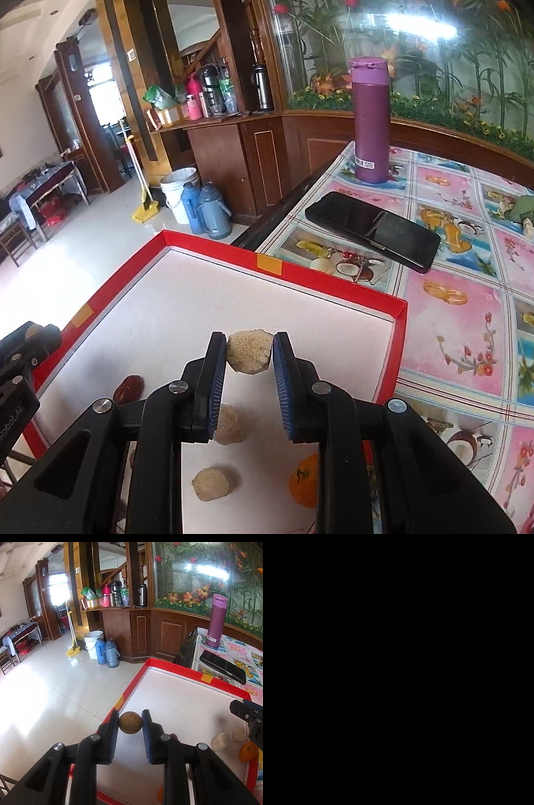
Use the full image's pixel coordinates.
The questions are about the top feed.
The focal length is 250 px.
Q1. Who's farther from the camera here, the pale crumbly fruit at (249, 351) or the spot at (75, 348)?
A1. The spot at (75, 348).

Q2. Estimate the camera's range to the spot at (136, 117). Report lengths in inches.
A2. 62 inches.

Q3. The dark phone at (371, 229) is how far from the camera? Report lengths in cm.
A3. 28 centimeters.

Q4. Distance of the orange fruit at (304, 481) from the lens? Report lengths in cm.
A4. 10 centimeters.

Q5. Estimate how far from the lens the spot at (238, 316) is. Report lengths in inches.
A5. 8 inches.

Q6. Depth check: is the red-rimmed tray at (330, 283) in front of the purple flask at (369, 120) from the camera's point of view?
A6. Yes.

